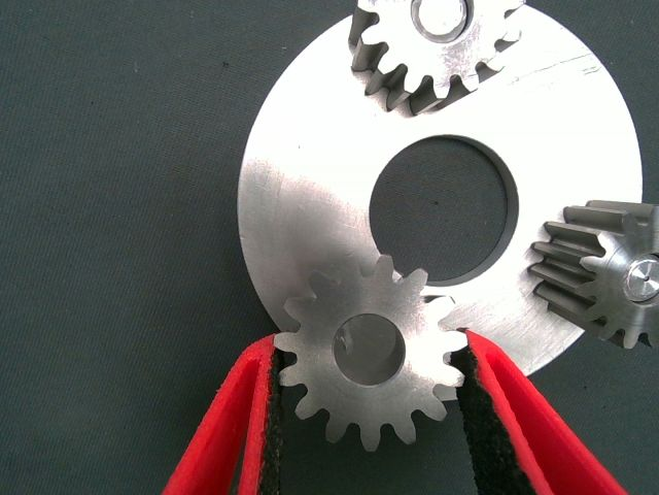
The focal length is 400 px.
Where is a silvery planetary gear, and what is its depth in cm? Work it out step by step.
Position in the image: (369, 394)
Opposite edges: (283, 369), (465, 337)
Span in the image = sqrt((465 - 283)^2 + (369 - 337)^2) = 185 px
True span ≈ 3.9 cm
Distance = focal length * true span / span in the image = 400 * 3.9 / 185 = 8.4 cm
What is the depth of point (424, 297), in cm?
9.1
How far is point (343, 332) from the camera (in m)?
0.09
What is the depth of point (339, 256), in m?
0.14
